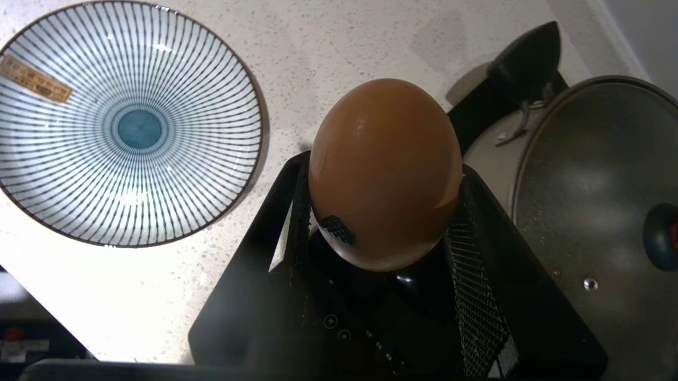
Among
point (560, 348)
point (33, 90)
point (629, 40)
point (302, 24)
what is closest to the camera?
point (560, 348)

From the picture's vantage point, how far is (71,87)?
10.45 inches

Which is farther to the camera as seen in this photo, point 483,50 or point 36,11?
point 483,50

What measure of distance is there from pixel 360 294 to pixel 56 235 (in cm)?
23.2

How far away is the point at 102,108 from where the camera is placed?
0.888ft

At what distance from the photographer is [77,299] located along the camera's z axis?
0.266 m

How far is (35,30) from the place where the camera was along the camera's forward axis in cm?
24.7

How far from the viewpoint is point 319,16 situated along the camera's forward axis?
328mm

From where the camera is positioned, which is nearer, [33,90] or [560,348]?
[560,348]

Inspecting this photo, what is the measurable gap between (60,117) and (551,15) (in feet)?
1.554

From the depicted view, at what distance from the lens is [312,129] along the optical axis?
12.46 inches

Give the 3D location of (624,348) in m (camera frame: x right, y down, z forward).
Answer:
(0.206, 0.114, 0.263)

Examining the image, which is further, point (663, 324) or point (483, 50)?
point (483, 50)

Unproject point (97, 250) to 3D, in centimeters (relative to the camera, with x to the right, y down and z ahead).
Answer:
(-17.6, 4.4, 27.3)

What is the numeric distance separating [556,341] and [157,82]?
294 mm

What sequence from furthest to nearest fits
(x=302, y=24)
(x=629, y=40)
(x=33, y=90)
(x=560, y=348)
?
(x=629, y=40) > (x=302, y=24) > (x=33, y=90) > (x=560, y=348)

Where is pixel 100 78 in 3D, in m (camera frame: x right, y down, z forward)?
(-0.173, -0.082, 0.269)

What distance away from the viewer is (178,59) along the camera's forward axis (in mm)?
276

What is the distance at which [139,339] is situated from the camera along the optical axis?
0.900 ft

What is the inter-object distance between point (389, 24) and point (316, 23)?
7.0 cm

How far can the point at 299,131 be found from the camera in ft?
1.027

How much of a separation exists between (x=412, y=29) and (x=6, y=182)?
340mm

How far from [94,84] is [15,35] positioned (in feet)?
0.161
